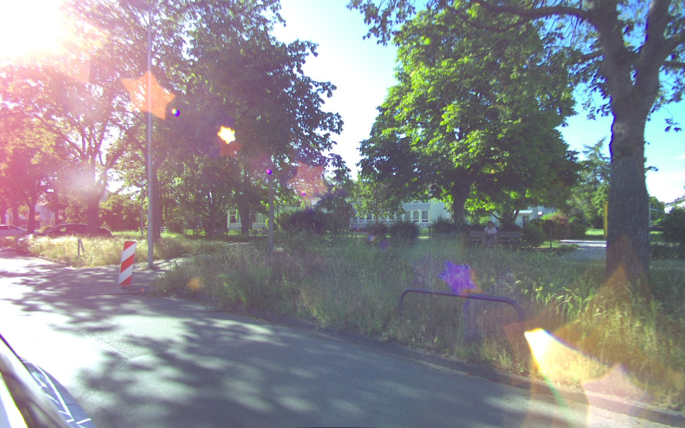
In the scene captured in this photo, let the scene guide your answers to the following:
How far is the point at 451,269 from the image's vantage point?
22.3 ft

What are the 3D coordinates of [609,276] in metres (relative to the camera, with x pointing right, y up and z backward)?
(4.07, -0.93, -5.32)

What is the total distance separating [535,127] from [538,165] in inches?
53.5

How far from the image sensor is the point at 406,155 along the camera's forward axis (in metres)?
15.0

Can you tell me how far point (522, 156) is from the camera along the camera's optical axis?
12.8 m

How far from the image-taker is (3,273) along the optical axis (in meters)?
11.6

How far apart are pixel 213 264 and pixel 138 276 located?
106 inches

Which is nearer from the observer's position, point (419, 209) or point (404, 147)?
point (404, 147)

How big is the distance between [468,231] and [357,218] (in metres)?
7.20

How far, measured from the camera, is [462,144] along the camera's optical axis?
44.0ft

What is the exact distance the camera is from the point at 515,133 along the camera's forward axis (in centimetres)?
1236

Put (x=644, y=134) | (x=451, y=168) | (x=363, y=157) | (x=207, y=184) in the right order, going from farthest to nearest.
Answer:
(x=207, y=184)
(x=363, y=157)
(x=451, y=168)
(x=644, y=134)

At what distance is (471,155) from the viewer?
13.1 m

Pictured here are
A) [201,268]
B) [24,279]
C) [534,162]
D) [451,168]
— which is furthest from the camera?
[451,168]

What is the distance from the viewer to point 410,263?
714 cm

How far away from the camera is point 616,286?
5020mm

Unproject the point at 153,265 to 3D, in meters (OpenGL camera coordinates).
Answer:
(-5.77, -1.60, -11.20)

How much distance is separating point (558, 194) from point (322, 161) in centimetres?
2354

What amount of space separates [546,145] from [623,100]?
10.6 m

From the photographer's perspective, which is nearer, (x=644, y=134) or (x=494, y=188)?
(x=644, y=134)

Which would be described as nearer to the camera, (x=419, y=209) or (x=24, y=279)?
(x=24, y=279)

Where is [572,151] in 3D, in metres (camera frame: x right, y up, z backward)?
(10.43, 2.63, -15.77)

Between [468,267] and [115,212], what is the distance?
4571 centimetres
